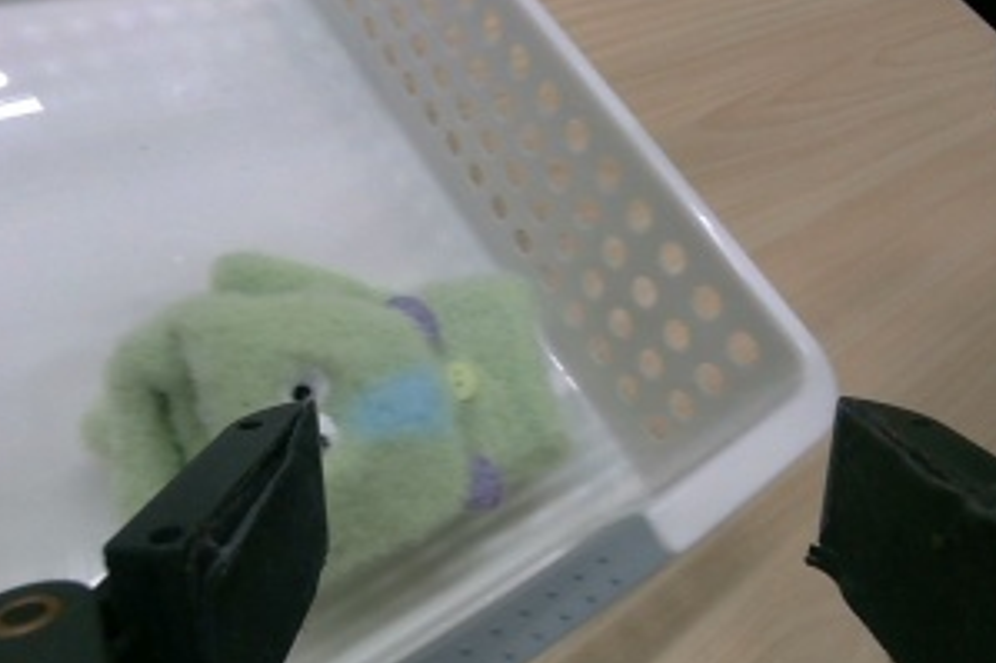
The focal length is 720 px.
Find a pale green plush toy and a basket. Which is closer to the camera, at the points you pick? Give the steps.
Pale green plush toy: pixel (414, 364), depth ~ 17.6 cm
Basket: pixel (74, 141), depth ~ 23.5 cm
Depths: 17.6 < 23.5
Closer to the camera: pale green plush toy
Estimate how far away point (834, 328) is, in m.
0.29
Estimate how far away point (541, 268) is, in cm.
23.7
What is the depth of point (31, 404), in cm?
19.5
